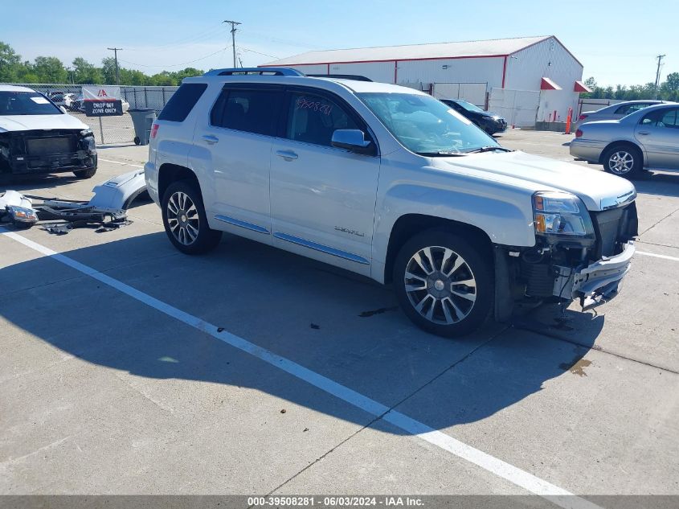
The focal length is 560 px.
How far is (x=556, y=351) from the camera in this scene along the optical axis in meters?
4.32

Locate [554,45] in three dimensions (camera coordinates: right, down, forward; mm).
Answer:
(16407, -15977, 42781)

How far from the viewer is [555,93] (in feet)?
144

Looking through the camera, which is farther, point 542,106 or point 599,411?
point 542,106

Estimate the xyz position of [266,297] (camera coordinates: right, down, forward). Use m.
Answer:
(-0.70, 0.41, 5.35)

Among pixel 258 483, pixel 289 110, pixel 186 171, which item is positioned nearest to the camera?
pixel 258 483

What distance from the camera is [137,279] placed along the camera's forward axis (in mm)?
5773

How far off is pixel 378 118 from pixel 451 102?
18781mm

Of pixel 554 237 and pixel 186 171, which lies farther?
pixel 186 171

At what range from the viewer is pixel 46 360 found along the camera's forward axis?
13.3ft

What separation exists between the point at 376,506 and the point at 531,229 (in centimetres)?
219

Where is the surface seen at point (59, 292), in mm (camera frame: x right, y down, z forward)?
(-2683, 361, 5352)

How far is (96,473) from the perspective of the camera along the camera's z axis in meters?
2.89

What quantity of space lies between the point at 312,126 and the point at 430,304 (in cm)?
200

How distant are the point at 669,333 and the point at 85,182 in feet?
35.5

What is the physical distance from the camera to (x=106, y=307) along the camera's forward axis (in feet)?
16.4

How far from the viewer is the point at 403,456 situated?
3.05 metres

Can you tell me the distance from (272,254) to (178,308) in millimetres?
1900

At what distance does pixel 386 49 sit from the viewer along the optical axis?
1951 inches

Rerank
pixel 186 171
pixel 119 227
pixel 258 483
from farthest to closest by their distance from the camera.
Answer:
1. pixel 119 227
2. pixel 186 171
3. pixel 258 483

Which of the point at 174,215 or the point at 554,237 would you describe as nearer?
the point at 554,237

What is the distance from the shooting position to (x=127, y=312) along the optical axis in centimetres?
491

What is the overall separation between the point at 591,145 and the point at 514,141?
11043 mm
